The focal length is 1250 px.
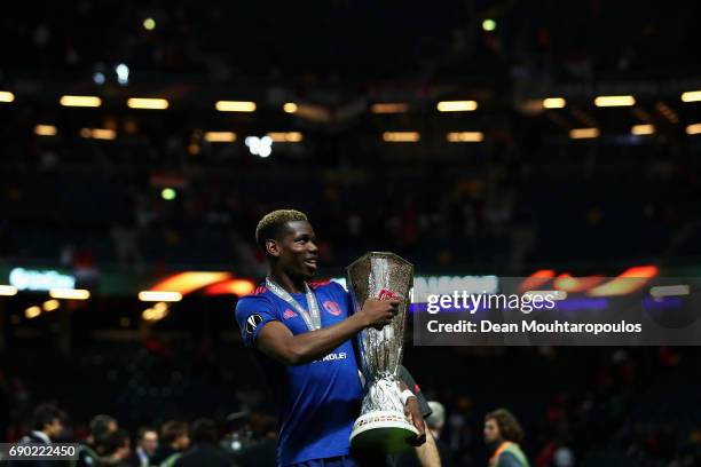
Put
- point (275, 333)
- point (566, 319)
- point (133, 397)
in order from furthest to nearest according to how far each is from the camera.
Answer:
point (133, 397) → point (566, 319) → point (275, 333)

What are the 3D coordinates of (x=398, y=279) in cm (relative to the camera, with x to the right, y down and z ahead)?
(22, 22, 591)

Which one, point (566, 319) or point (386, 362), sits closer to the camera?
point (386, 362)

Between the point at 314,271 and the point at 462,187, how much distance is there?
2711 cm

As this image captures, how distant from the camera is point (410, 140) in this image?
35.5 m

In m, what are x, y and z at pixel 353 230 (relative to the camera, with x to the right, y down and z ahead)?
(0.07, -0.07, 30.17)

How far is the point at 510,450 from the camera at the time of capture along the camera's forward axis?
988cm

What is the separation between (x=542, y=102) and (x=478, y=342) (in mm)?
25735

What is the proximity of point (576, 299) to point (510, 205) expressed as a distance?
2312 cm

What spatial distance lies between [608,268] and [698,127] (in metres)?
7.15

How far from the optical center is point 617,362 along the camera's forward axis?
27594mm

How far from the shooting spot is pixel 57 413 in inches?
415

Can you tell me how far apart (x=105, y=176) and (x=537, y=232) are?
11323 millimetres

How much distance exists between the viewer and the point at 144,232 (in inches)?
1187

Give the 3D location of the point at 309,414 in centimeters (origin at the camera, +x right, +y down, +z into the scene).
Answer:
(-19, 85, 588)

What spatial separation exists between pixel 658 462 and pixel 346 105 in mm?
14711

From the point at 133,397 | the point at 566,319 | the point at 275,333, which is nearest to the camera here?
the point at 275,333

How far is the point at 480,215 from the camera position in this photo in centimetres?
3067

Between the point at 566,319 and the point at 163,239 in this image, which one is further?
the point at 163,239

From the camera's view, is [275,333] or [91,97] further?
[91,97]

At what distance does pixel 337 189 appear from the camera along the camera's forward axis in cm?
3322

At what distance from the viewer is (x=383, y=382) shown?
5.79m

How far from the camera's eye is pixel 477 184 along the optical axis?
3300 centimetres
